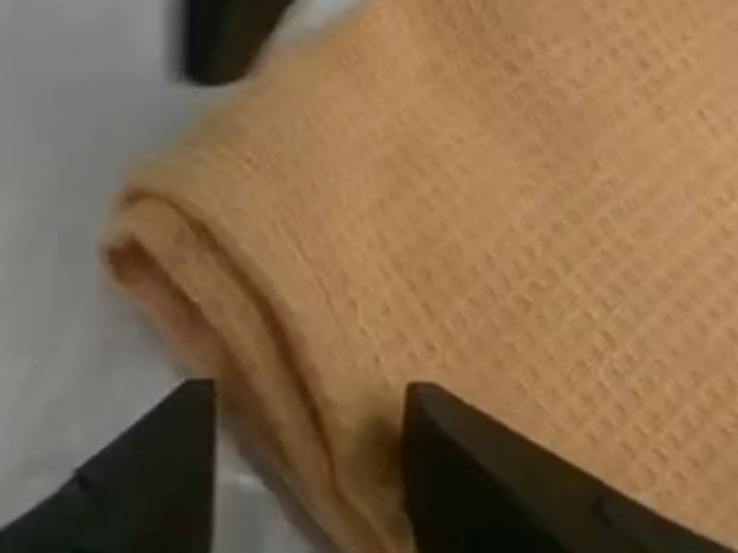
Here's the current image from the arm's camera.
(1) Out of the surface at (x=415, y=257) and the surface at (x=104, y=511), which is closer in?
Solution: Of the surface at (x=415, y=257) and the surface at (x=104, y=511), the camera is closer to the surface at (x=104, y=511).
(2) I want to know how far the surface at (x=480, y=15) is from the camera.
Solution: The distance from the camera to the surface at (x=480, y=15) comes out to 13.5 cm.
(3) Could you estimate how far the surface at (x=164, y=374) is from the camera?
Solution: The camera sees the surface at (x=164, y=374) at a depth of 11.5 cm.
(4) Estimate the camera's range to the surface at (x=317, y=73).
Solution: Along the camera's viewing axis, the surface at (x=317, y=73) is 12.1 cm out.
